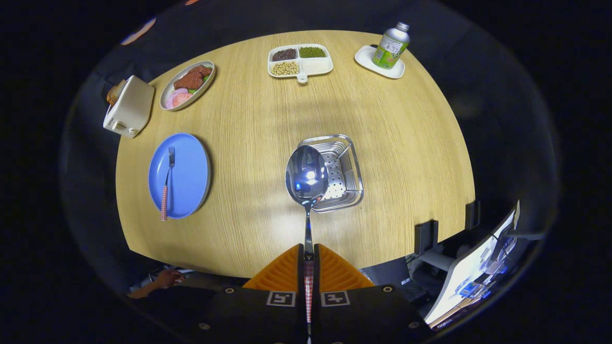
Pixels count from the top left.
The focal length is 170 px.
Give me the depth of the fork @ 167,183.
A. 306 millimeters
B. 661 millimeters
A
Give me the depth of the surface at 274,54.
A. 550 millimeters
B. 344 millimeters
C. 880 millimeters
B
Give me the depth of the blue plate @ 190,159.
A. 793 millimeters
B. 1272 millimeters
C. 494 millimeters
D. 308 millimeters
D
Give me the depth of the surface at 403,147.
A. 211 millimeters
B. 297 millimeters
B
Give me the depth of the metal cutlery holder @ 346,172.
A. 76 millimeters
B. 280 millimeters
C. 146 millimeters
B
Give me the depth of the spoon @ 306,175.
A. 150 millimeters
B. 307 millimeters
A
